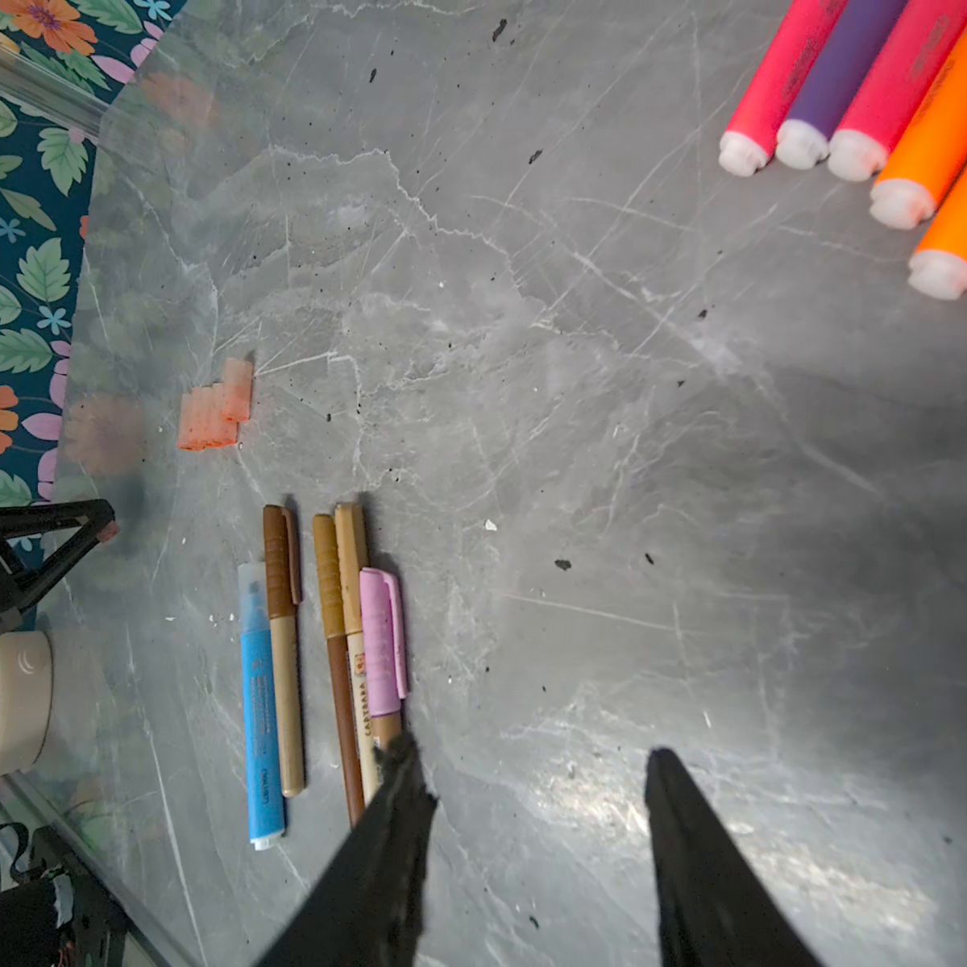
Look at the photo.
whats the distance gripper tips -> the tan pen at pixel (283, 562)
In cm, please. Leave out the unit.
23.2

Tell the distance of the fingers tips to the pink cap at pixel (379, 586). In cm, please. Leave out the unit.
15.6

Horizontal alignment with the blue pen at pixel (267, 807) requires moving which way, left or right?
left

how far forward must the claw go to be level with the blue pen at pixel (267, 807)
In cm, please. Leave out the unit.
10.7

Seen from my wrist camera, is the blue pen at pixel (267, 807) above or below my line, and how far in cm? Leave out the unit. Count down as positive.
+17.1

